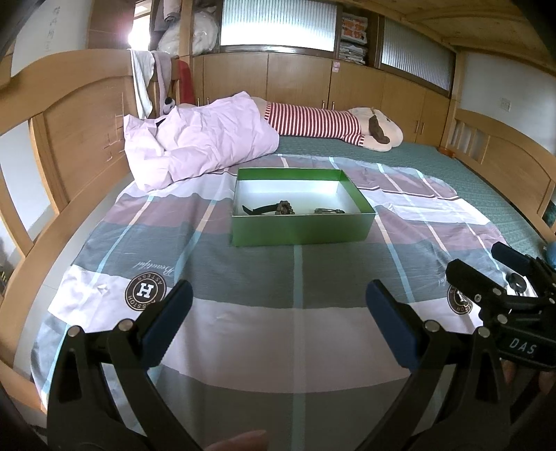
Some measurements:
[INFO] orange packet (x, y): not in view
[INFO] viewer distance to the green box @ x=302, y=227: 38.4 centimetres
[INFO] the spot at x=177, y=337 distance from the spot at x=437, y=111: 193.9 centimetres
